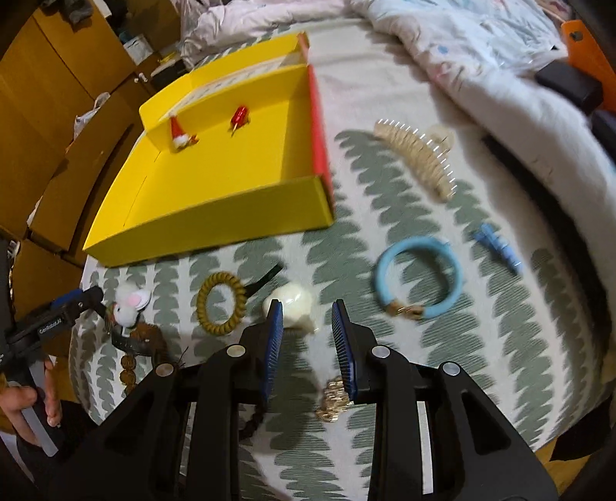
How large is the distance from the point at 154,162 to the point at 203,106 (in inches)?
5.80

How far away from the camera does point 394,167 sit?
0.688ft

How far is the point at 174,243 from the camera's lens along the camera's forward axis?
0.692 feet

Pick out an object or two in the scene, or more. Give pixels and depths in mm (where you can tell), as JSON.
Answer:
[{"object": "ochre spiral hair tie", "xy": [220, 305]}, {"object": "blue bangle", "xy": [418, 281]}, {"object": "cream pearl-like clip", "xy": [291, 305], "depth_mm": 152}, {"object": "blue clip", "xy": [497, 247], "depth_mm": 147}, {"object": "small gold trinket", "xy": [333, 397], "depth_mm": 146}]

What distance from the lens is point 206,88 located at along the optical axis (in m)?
0.393

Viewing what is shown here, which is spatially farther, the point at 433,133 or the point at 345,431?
the point at 433,133

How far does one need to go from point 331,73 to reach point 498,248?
364 millimetres

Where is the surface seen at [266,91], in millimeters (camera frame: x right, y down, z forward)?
(-57, -240, 306)

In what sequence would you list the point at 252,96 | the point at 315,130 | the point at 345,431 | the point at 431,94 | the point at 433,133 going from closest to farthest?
the point at 345,431
the point at 315,130
the point at 433,133
the point at 431,94
the point at 252,96

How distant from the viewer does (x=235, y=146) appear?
288mm

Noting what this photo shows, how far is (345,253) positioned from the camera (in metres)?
0.182

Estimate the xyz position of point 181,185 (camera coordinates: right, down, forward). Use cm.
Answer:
(-16.7, -8.5, 28.7)

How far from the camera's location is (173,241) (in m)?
0.207

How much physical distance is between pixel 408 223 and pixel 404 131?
0.095 meters

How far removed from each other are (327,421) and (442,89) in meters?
0.407

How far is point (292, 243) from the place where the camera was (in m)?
0.195

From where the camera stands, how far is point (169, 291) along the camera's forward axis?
229 millimetres
